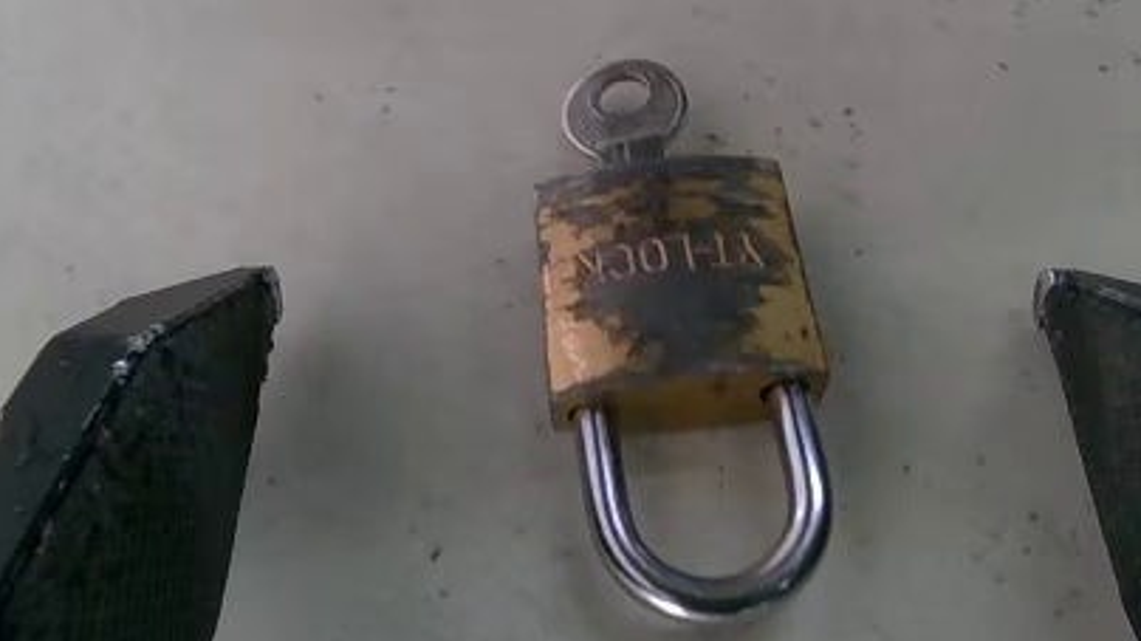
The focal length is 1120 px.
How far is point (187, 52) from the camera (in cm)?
12.7
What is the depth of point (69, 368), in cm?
7.5
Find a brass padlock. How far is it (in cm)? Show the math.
Position in the image: (679, 309)
Endpoints: (549, 349), (816, 330)
Size in the image = sqrt((816 - 549)^2 + (349 - 330)^2) = 268 px
Real size: about 2.3 cm
Depth = focal length * real size / size in the image = 1120 * 2.3 / 268 = 9.6 cm
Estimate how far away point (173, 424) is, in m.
0.081
